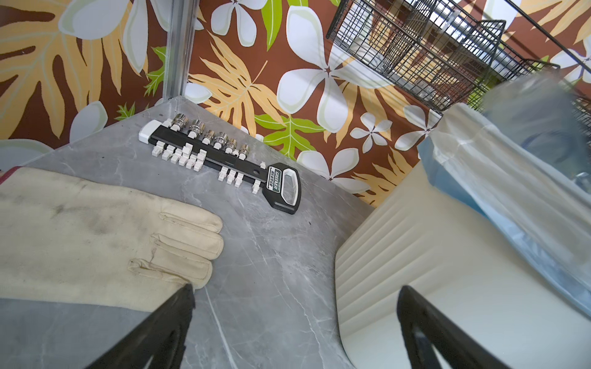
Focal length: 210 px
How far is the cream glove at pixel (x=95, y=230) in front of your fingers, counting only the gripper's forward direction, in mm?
Still 131 millimeters.
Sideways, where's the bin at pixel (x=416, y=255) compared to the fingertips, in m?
My estimate is 0.132 meters right.
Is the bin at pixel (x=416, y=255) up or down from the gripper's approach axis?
In the end effector's frame, the vertical direction toward the bin at pixel (x=416, y=255) is down.
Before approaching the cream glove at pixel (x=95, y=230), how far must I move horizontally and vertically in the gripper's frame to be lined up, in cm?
Move the gripper 22.6 centimeters left and 6.5 centimeters down.
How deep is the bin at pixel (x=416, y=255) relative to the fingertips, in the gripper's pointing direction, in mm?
About 102 millimeters, forward only.
